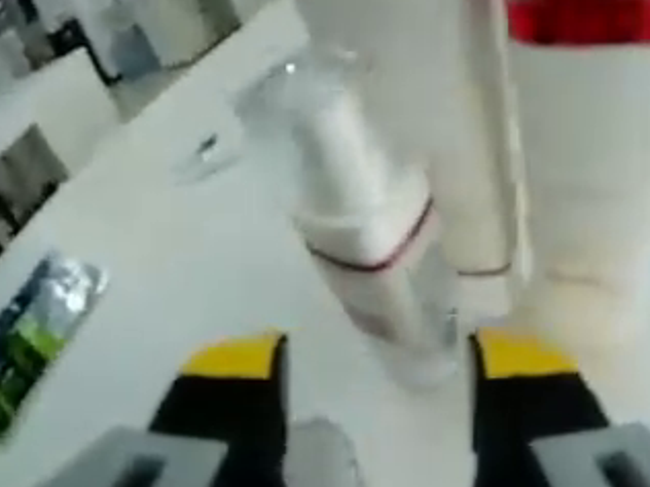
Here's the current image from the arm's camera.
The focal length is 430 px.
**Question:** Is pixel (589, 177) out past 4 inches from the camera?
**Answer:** No

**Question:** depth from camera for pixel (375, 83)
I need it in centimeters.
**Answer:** About 9.4 centimeters

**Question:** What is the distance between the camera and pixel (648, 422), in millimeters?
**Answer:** About 105 millimeters

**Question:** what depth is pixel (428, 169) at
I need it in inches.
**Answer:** About 4.4 inches

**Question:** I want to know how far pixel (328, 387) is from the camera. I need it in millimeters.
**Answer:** About 169 millimeters

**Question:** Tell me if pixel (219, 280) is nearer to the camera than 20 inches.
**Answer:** Yes

